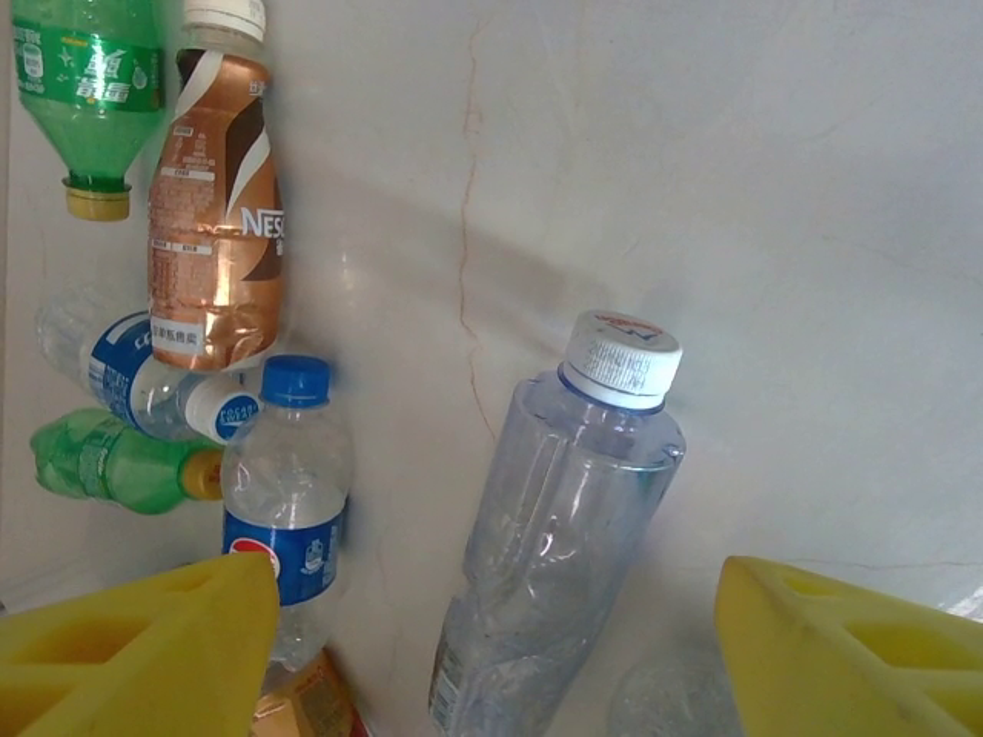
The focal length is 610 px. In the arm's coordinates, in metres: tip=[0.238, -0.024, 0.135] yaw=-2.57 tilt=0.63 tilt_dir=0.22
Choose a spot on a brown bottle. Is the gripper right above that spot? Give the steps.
Brown bottle: pixel (217, 208)
Going straight down, the gripper lands at: (716, 392)
Gap right in the picture ≈ -0.197 m
Gap up in the picture ≈ 0.056 m
Picture right, in the arm's axes = (cos(yaw), sin(yaw)) = (cos(-2.57), sin(-2.57)) = (-0.841, -0.541)
Picture up, in the arm's axes = (-sin(yaw), cos(yaw)) = (0.541, -0.841)
Move = gap right * picture right + gap up * picture up = -0.197 * (-0.841, -0.541) + 0.056 * (0.541, -0.841) = (0.196, 0.059) m
New position = tip + move = (0.238, -0.024) + (0.196, 0.059) = (0.434, 0.035) m
Length of the move = sqrt(0.196^2 + 0.059^2) = 0.205 m
Lined up (within 0.02 m)? 0.205 >= 0.02, so no
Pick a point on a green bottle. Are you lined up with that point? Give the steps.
Green bottle: pixel (86, 54)
Going straight down, the gripper lands at: (716, 392)
Gap right in the picture ≈ -0.289 m
Gap up in the picture ≈ 0.126 m
Picture right, in the arm's axes = (cos(yaw), sin(yaw)) = (cos(-2.57), sin(-2.57)) = (-0.841, -0.541)
Picture up, in the arm's axes = (-sin(yaw), cos(yaw)) = (0.541, -0.841)
Move = gap right * picture right + gap up * picture up = -0.289 * (-0.841, -0.541) + 0.126 * (0.541, -0.841) = (0.311, 0.050) m
New position = tip + move = (0.238, -0.024) + (0.311, 0.050) = (0.549, 0.026) m
Length of the move = sqrt(0.311^2 + 0.050^2) = 0.315 m
Lined up (within 0.02 m)? 0.315 >= 0.02, so no
